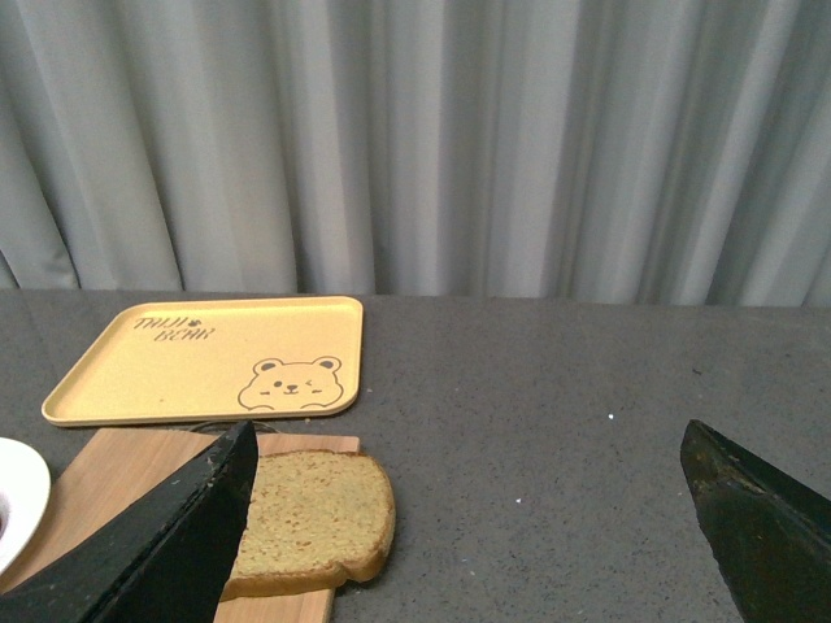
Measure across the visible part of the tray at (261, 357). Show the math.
Actual span ≈ 31.0 cm
Edges: (74, 366), (360, 355)
Span in the image = √((360 - 74)² + (366 - 355)²) = 286 px
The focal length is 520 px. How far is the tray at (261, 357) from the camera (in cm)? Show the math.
Depth = focal length · actual span / span in the image = 520 · 31.0 / 286 = 56.4 cm
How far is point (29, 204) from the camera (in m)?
0.660
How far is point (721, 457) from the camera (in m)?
0.088
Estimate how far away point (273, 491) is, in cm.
38.0
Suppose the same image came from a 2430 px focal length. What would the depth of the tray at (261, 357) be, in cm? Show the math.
Depth = focal length · actual span / span in the image = 2430 · 31.0 / 286 = 263.4 cm
